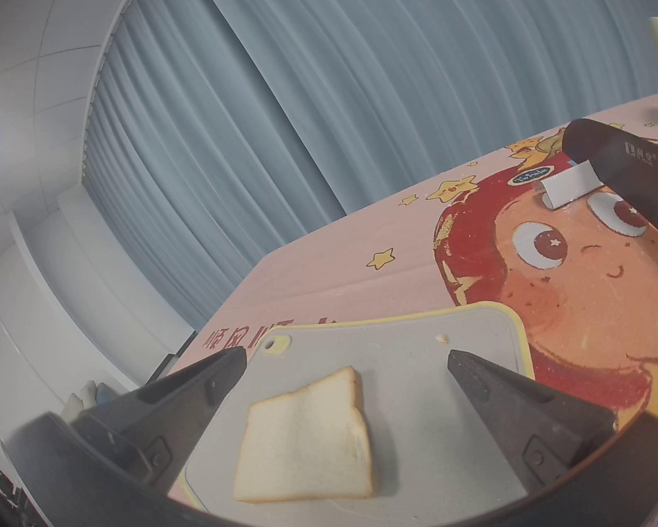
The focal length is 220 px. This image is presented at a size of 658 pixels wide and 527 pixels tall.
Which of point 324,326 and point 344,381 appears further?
point 324,326

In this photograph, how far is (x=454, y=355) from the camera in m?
0.092

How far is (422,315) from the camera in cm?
14.7

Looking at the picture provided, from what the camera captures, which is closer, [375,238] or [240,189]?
[375,238]

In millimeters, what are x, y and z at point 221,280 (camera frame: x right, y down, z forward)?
(-927, 158, 1779)

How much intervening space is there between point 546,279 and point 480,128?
2.769ft

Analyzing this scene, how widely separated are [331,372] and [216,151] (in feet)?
4.202

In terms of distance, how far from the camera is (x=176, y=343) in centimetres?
271.8

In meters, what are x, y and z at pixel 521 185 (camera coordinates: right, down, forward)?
(0.221, -0.087, 0.181)

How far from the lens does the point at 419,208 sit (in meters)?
0.294

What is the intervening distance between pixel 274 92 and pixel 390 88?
475 mm

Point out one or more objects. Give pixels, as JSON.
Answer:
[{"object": "black-bladed knife", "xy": [634, 175]}]

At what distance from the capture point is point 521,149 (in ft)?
0.790

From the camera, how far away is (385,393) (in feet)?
0.386

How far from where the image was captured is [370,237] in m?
0.315

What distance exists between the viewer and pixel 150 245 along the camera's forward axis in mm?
1919

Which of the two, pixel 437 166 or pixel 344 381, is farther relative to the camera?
pixel 437 166

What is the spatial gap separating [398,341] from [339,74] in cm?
96.7
